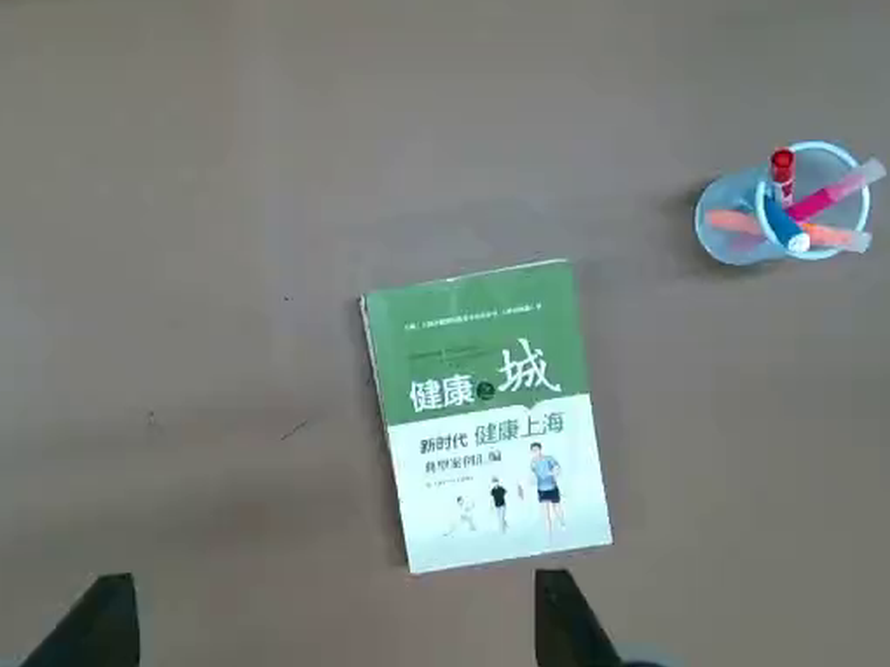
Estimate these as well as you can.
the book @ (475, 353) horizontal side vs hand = right
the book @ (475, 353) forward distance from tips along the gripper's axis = 40.7 cm
